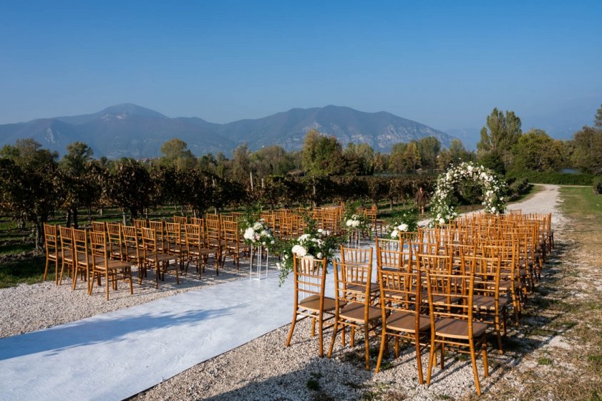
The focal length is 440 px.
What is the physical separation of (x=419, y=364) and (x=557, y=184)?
187 feet

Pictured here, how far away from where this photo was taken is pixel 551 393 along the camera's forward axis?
382 centimetres

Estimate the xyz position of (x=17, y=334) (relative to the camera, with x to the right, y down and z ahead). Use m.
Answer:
(-3.61, 1.70, 5.69)

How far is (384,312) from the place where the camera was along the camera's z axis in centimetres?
425

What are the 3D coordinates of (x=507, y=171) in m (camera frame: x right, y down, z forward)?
(28.68, -4.01, 61.35)

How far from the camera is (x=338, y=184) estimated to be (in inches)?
1054

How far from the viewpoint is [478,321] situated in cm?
450

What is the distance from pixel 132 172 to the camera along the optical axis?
48.3 feet

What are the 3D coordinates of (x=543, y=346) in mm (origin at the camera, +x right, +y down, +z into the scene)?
(2673, 1612, 4874)

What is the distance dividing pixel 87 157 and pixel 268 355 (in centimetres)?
5502

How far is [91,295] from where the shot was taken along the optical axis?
7.44 m

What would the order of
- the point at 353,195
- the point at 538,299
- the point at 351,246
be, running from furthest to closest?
the point at 353,195 > the point at 351,246 > the point at 538,299

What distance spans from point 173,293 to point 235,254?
8.05ft

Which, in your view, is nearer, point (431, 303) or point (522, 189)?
point (431, 303)

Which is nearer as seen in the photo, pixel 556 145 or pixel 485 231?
pixel 485 231

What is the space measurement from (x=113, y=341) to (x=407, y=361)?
11.1 ft

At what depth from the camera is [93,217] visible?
2263 centimetres

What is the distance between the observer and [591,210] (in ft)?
75.5

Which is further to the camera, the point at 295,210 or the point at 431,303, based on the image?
the point at 295,210

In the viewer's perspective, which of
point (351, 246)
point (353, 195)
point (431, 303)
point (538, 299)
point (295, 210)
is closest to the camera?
point (431, 303)

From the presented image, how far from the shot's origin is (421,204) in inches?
768

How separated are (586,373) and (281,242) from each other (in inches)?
189

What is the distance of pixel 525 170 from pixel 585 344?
63282 millimetres
